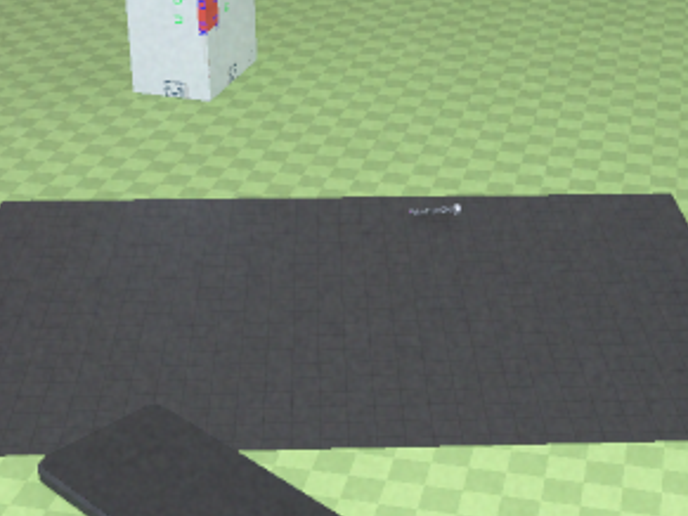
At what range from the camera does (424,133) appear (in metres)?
0.958

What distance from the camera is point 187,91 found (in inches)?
39.92

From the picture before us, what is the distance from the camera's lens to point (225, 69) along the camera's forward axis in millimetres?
1032

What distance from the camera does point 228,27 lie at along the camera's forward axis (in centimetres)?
102.5

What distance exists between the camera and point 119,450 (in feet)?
2.009

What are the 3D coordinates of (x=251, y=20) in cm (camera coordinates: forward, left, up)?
(106.9, 7.2, 18.5)

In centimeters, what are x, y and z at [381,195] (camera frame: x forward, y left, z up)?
(86.9, -2.4, 4.0)

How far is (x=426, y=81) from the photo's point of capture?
1.050 meters

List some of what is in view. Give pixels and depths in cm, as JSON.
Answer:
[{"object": "phone", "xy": [204, 514], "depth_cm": 57.2}]

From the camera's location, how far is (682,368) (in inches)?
26.95

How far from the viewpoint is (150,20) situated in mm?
997
